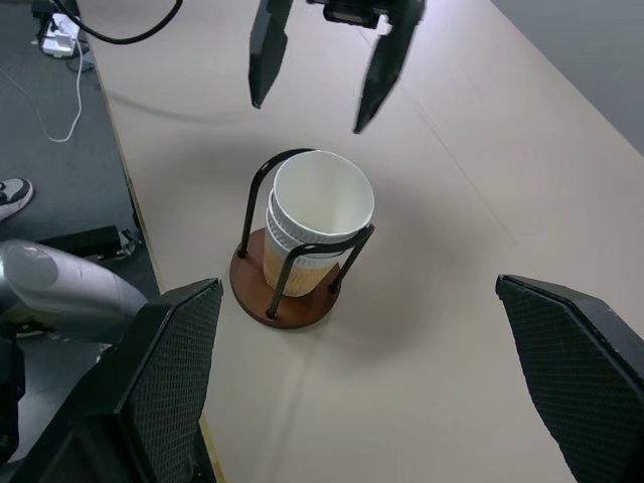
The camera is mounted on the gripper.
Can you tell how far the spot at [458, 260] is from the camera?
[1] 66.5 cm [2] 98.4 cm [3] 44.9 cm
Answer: [3] 44.9 cm
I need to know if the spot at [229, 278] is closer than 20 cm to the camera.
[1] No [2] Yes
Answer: [1] No
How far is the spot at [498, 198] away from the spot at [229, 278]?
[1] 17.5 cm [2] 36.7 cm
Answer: [2] 36.7 cm
